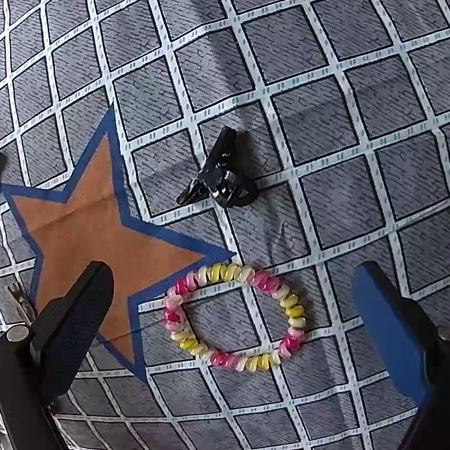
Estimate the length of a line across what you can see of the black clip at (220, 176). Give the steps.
True size ≈ 2.9 cm
Edges: (203, 165), (254, 198)
Size in pixels = √((254 − 203)² + (198 − 165)²) = 61 px
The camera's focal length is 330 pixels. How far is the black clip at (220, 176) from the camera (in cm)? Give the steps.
Distance from the camera = focal length × true size ÷ size in pixels = 330 × 2.9 ÷ 61 = 15.7 cm
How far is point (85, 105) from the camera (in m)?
0.174
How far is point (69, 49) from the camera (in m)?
0.177
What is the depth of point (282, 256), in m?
0.154
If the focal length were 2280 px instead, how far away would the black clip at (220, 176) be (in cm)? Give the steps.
Distance from the camera = focal length × true size ÷ size in pixels = 2280 × 2.9 ÷ 61 = 108.4 cm
